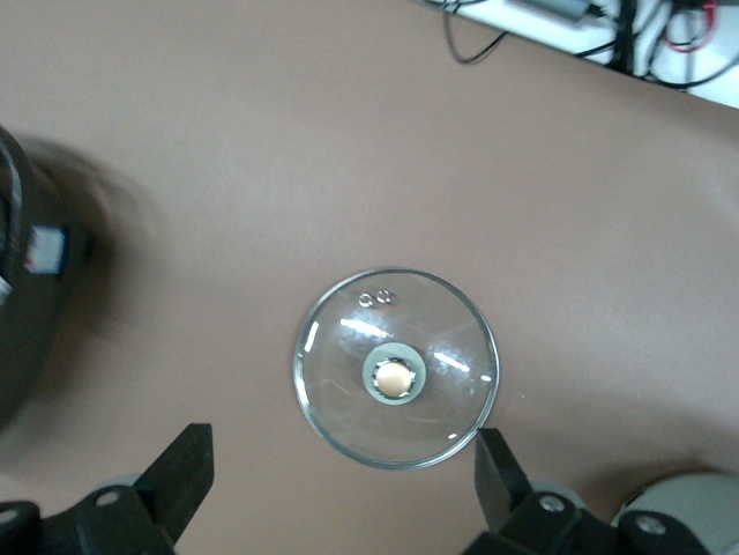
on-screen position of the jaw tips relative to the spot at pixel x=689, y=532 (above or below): above
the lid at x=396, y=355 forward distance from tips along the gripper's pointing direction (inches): 13.1
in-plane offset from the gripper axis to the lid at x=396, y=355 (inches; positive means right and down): (+1.4, +1.9)
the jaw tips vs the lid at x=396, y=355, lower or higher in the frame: lower
